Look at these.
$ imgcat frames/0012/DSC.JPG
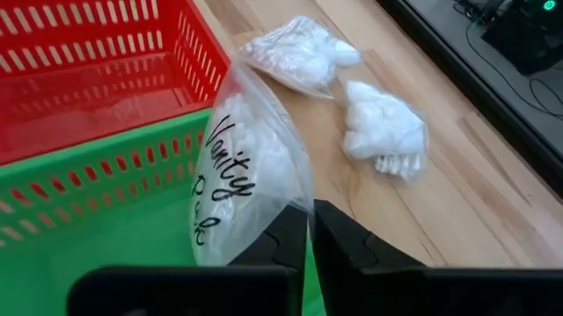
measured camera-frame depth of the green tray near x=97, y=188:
0.15m.
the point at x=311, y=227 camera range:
0.09m.
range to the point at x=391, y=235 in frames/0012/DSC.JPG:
0.21m.
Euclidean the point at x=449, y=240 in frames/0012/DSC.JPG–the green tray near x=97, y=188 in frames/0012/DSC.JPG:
0.25m.
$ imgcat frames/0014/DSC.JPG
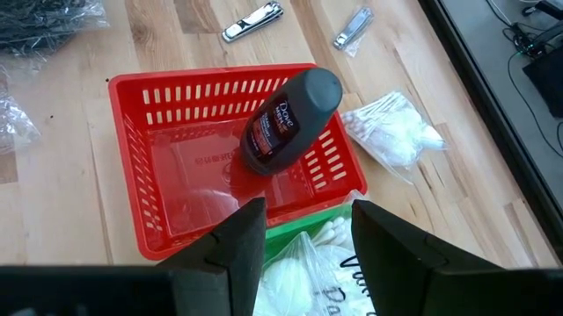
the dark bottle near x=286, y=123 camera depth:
0.17m.
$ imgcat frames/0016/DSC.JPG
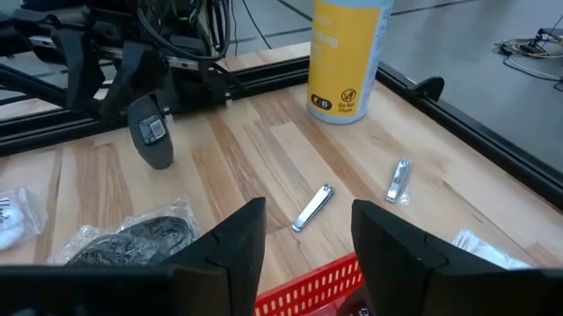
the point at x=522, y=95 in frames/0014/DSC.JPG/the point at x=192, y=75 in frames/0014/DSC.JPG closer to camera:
The point at x=192, y=75 in frames/0014/DSC.JPG.
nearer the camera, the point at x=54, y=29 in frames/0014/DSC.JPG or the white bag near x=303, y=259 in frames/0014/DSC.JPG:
The white bag near x=303, y=259 in frames/0014/DSC.JPG.
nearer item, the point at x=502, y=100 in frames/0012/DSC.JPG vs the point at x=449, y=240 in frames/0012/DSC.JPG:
The point at x=449, y=240 in frames/0012/DSC.JPG.
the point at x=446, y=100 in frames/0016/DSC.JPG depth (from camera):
2.14m.
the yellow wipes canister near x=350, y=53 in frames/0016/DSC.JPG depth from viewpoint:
0.40m.
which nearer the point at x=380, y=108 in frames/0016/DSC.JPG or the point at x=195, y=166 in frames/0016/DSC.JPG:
The point at x=195, y=166 in frames/0016/DSC.JPG.
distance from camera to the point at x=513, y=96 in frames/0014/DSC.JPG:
2.06m.
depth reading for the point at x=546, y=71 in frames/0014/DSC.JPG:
2.14m.
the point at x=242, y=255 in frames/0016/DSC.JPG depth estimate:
0.07m.
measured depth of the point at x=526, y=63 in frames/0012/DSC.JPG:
2.15m.
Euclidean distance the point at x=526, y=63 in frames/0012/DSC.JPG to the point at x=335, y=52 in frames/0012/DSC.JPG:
2.70m.
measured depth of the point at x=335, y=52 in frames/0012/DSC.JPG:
0.25m.
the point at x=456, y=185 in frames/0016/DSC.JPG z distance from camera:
0.39m.
